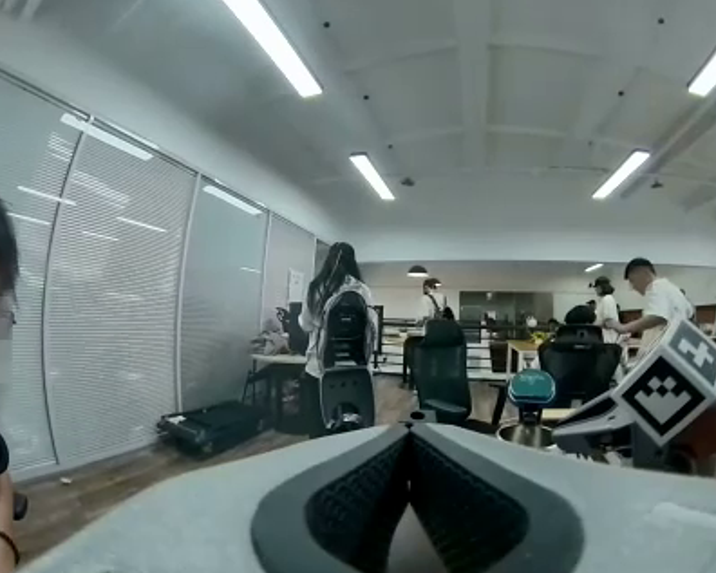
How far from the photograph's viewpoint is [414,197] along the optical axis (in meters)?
4.678

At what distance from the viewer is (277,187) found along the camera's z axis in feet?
11.425

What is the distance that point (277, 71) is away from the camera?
96.33 inches

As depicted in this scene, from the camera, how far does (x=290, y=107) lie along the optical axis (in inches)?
117.39

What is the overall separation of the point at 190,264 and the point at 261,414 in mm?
1539

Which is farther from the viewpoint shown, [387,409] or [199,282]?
[387,409]

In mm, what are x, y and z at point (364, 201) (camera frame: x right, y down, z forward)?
(92, -1601, 5051)

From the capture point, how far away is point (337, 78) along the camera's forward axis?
8.687 ft

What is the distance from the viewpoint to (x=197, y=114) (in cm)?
229.1

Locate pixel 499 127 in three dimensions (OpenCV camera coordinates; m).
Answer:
(1.855, -2.230, 3.108)

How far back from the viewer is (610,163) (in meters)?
2.991

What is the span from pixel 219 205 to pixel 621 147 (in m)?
5.283

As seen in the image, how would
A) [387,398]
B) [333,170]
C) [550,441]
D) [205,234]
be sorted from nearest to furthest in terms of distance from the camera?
[550,441] < [205,234] < [387,398] < [333,170]

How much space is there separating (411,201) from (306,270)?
7.258ft

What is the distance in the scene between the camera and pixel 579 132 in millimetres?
2669

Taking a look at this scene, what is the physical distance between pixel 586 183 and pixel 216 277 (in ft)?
18.091

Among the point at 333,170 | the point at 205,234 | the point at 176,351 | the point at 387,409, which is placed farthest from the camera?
the point at 333,170

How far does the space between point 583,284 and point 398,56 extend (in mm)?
4732

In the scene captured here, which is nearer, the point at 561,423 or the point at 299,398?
the point at 561,423

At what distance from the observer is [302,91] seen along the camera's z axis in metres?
1.970

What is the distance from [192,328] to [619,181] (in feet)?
16.027

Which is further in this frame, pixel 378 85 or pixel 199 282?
pixel 378 85

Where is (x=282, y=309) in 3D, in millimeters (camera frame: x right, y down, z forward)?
(-897, 275, 3269)
